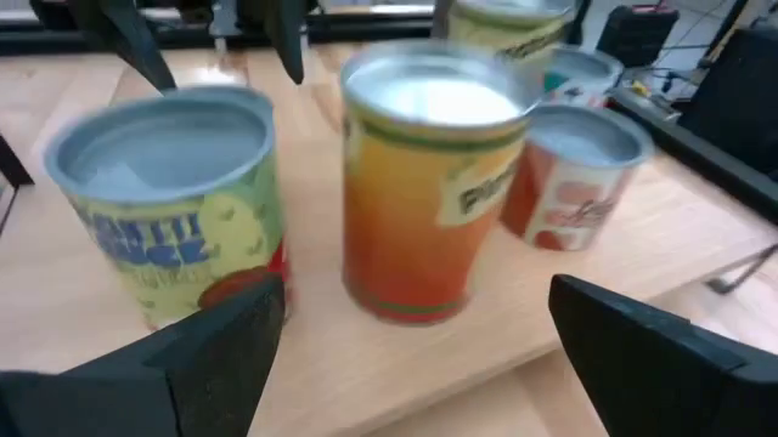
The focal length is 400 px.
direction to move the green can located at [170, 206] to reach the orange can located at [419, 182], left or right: right
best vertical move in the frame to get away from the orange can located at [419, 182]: down
